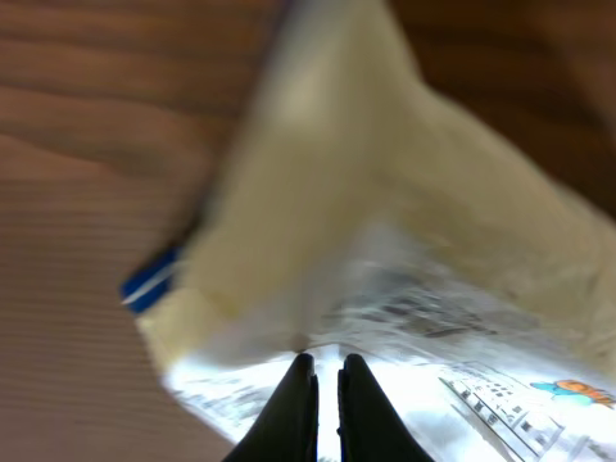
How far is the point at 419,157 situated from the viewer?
0.385 ft

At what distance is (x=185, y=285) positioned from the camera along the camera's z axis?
0.440 feet

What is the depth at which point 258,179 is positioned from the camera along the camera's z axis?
4.87 inches

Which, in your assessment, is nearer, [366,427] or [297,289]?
[366,427]

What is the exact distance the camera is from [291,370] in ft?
0.28

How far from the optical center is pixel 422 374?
136mm

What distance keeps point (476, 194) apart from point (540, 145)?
0.02m

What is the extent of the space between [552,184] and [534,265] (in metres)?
0.03

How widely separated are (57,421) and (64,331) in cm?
4.2

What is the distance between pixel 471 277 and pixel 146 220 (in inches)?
4.02

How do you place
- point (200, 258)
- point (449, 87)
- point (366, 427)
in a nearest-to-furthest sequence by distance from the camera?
1. point (366, 427)
2. point (449, 87)
3. point (200, 258)

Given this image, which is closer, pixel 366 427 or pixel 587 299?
pixel 366 427

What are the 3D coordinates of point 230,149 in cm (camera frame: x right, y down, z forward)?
(-2.2, -2.4, 12.2)

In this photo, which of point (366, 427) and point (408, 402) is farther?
point (408, 402)

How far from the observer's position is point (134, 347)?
0.15 m

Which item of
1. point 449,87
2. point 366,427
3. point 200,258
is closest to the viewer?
point 366,427

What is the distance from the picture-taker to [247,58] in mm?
114

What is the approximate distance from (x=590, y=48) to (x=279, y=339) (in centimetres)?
11.6

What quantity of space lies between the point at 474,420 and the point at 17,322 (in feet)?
0.55

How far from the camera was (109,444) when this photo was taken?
16.4 centimetres

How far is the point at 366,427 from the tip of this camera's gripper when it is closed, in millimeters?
32

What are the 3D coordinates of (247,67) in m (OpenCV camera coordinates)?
(-0.017, -0.045, 0.115)

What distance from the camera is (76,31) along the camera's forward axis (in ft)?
0.39

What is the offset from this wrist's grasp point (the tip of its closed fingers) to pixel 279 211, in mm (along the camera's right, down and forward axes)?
(-11, -40, 30)

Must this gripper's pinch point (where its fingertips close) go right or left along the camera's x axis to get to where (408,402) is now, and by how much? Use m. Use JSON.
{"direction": "right", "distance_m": 0.031}

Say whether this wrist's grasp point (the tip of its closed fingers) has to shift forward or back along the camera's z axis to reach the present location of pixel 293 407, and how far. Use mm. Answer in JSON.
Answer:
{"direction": "back", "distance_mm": 24}

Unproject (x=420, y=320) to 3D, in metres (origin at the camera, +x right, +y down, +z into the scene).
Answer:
(0.035, 0.028, 0.130)
